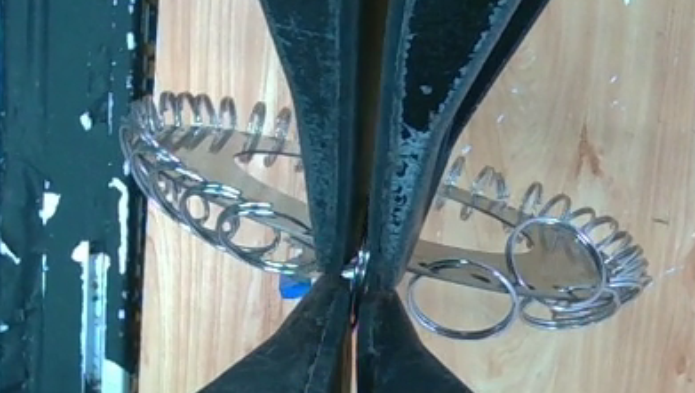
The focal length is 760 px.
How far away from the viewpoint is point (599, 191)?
34.9 centimetres

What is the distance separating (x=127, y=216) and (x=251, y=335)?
82 millimetres

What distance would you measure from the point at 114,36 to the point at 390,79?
0.285 meters

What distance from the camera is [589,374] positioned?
0.360m

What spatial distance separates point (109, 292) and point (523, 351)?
200 millimetres

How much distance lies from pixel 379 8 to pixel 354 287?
2.14 inches

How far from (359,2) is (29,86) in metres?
0.307

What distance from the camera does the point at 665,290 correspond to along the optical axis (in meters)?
0.353

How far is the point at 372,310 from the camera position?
0.406ft

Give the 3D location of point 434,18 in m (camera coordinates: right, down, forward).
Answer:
(0.010, -0.021, 0.089)

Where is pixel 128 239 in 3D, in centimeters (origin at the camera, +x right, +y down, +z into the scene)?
(-10.3, 2.0, 36.7)

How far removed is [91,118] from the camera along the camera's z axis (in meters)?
0.361

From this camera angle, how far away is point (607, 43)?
341mm

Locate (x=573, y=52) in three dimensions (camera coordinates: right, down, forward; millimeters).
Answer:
(103, -65, 343)

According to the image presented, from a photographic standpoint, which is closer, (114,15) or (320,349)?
(320,349)

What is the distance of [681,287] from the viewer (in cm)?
35.2

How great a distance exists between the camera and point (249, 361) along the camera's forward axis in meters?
0.101

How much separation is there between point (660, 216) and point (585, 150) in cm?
4.7

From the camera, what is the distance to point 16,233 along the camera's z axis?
0.368m

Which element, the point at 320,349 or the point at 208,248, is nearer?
the point at 320,349
